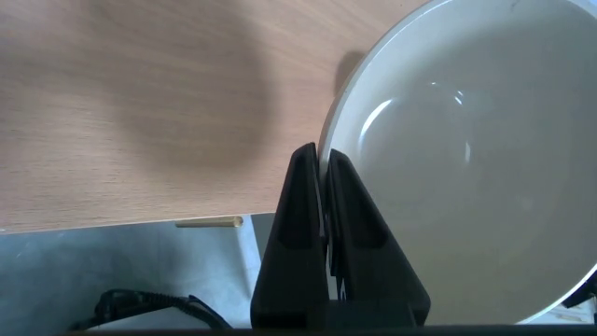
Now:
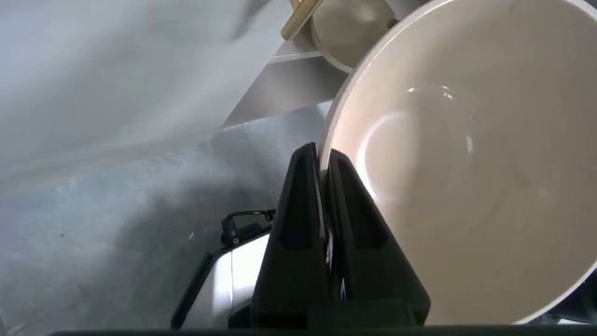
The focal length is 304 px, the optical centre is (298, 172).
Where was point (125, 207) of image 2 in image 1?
[9, 253]
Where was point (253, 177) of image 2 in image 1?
[149, 247]
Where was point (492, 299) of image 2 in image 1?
out of view
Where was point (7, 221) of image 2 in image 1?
out of view
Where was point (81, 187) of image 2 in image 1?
out of view
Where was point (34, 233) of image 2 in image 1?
out of view
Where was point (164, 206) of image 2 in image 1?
[52, 258]
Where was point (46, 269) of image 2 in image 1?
out of view
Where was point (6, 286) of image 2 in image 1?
out of view
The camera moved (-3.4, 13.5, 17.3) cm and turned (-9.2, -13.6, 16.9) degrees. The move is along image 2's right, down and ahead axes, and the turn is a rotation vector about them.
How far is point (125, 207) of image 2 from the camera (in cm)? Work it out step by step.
In image 1: (9, 253)
Lens distortion: too large to triangulate
Depth by eye ≈ 61.5 cm
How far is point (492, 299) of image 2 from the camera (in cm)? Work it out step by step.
In image 1: out of view, so can't triangulate
Depth by eye ≈ 16.1 cm
